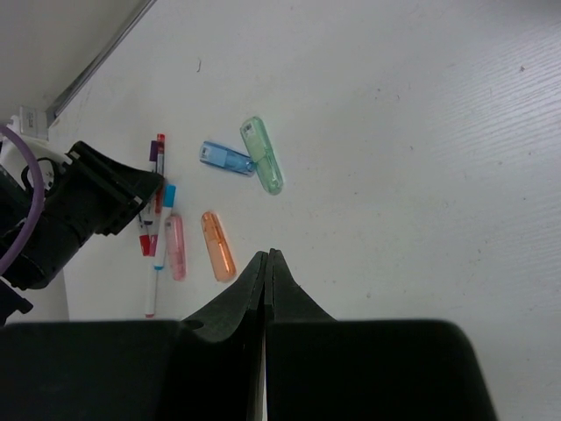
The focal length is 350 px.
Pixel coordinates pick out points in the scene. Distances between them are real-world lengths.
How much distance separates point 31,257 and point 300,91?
286mm

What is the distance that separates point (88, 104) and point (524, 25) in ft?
2.182

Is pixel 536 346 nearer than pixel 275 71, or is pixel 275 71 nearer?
pixel 536 346

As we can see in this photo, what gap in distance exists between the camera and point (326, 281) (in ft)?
1.074

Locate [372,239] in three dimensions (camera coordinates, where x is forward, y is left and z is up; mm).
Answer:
(299, -78, -23)

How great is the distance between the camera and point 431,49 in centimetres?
26.8

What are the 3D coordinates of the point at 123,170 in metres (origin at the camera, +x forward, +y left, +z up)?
(0.417, 0.192, 0.051)

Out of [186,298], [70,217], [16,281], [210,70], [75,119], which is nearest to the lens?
[16,281]

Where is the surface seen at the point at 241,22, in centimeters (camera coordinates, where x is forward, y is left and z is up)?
(39.4, 4.7, 21.8)

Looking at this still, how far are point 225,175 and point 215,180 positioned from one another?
0.061 ft

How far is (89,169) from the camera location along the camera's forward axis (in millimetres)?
369

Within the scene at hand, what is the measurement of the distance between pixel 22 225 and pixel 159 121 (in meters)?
0.248

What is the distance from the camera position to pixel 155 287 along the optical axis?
1.633 feet

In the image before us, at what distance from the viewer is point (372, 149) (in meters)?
0.298

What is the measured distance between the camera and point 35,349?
3.2 centimetres

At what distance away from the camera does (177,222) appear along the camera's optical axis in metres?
0.458

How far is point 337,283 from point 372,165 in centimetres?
11.2

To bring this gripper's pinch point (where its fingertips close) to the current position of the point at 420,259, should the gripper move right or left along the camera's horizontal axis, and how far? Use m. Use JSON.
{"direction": "right", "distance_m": 0.115}

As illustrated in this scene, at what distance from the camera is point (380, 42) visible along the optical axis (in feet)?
0.962

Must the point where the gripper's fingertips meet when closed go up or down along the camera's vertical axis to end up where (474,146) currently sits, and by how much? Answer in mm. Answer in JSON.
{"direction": "up", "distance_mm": 68}

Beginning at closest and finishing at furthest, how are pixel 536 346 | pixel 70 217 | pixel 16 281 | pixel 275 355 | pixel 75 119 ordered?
pixel 275 355 → pixel 536 346 → pixel 16 281 → pixel 70 217 → pixel 75 119

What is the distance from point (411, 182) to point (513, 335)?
0.129 meters

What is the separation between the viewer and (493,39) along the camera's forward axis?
0.798 feet

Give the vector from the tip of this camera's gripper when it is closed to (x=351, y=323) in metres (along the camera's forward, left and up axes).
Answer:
(-0.116, -0.012, 0.009)

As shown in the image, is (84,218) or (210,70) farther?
(210,70)

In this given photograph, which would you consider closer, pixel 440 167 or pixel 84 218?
pixel 440 167

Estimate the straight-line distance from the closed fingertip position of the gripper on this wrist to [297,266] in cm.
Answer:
20.2
